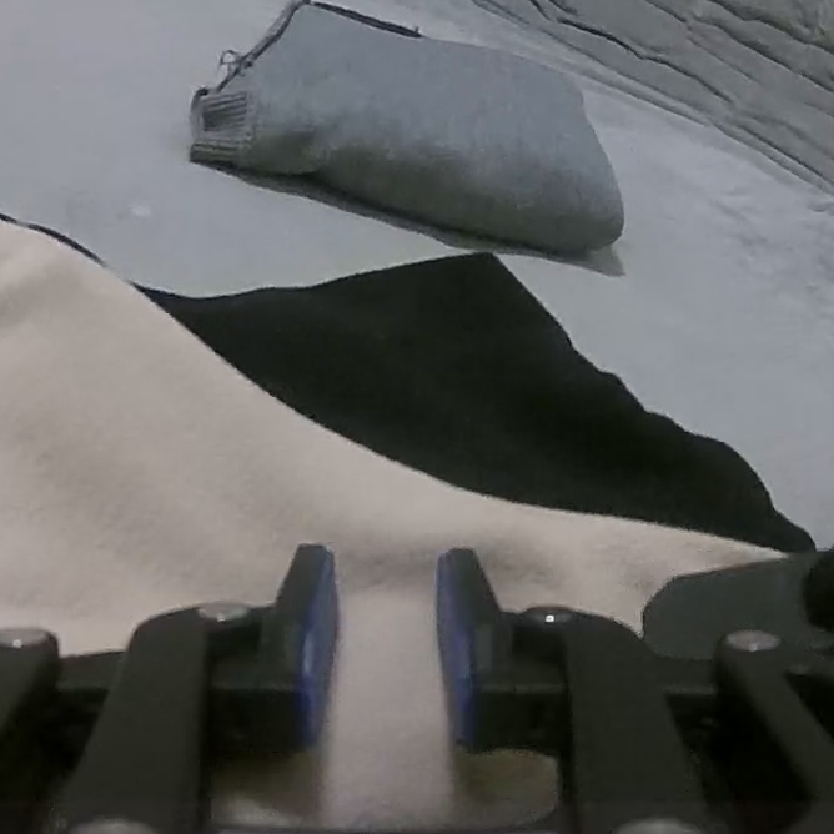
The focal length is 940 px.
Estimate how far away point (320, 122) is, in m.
0.403
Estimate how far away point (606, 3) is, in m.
0.900
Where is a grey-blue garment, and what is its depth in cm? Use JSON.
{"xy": [453, 135], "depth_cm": 42.1}
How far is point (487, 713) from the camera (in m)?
0.096
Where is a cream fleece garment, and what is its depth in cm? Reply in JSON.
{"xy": [30, 451], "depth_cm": 14.4}
